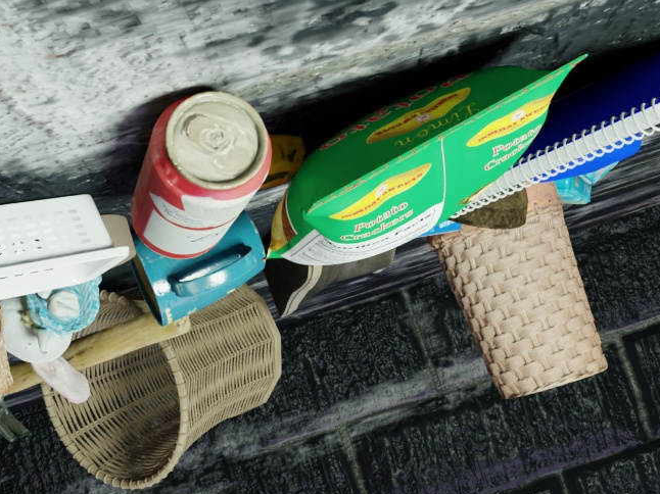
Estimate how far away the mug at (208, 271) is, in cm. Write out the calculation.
Opposite edges: (137, 283), (264, 251)
Real span ≈ 11.2 cm
Span in the image = √((264 − 137)² + (283 − 251)²) = 131 px
Focal length ≈ 940 px
Distance = focal length × real span ÷ span in the image = 940 × 11.2 ÷ 131 = 80.4 cm
